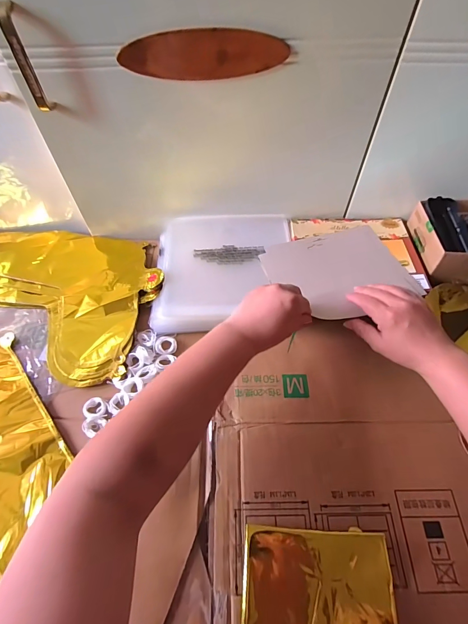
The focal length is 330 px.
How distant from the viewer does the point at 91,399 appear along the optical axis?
0.436 metres

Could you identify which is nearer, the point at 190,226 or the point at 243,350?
the point at 243,350

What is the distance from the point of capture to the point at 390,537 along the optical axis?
36.1 cm

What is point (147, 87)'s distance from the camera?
573 mm

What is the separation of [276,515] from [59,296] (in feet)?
1.450

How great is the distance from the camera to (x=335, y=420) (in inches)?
16.57

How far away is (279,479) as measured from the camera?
1.273ft

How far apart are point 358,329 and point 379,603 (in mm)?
289

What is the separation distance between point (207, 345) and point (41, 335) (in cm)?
31.1

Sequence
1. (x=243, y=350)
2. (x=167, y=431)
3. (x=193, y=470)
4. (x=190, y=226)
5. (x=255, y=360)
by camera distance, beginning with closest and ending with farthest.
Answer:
(x=167, y=431) < (x=243, y=350) < (x=193, y=470) < (x=255, y=360) < (x=190, y=226)

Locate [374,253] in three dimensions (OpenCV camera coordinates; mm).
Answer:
(230, -95, 545)

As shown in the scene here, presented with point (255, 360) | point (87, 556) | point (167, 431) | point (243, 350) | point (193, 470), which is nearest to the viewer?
point (87, 556)

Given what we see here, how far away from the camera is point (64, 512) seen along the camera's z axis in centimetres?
21.5

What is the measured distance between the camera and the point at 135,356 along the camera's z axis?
463mm

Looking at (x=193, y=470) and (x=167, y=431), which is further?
(x=193, y=470)

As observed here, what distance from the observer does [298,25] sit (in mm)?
595

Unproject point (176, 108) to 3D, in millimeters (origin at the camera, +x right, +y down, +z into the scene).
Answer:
(-106, -376, 615)

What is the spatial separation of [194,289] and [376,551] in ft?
1.264

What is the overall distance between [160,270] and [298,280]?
22.0cm

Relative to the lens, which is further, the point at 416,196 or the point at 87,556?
the point at 416,196

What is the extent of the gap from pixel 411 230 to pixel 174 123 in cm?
47.4

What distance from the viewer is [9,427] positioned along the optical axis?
419 mm

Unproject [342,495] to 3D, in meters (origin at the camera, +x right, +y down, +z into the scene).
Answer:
(0.124, 0.211, 0.381)
